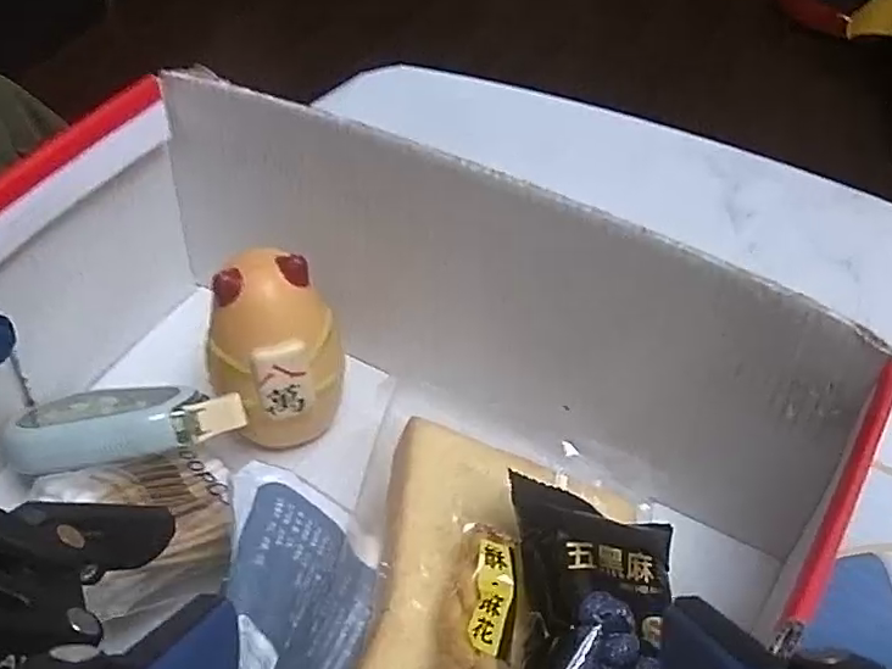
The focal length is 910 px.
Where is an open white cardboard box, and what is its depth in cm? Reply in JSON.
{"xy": [508, 249], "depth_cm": 28.9}
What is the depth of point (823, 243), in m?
0.433
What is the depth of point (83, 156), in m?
0.302
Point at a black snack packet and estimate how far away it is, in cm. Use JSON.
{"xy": [587, 614], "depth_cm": 23.5}
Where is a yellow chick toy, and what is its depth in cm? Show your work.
Position in the image: (278, 347)
Edges: (205, 349), (344, 349)
Span in pixels = 344 - 205 = 139 px
Real span: about 4.9 cm
Distance from the camera = focal length * real span / span in pixels = 910 * 4.9 / 139 = 32.1 cm
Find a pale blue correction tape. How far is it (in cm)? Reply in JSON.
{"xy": [96, 427], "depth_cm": 29.3}
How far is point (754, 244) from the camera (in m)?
0.431
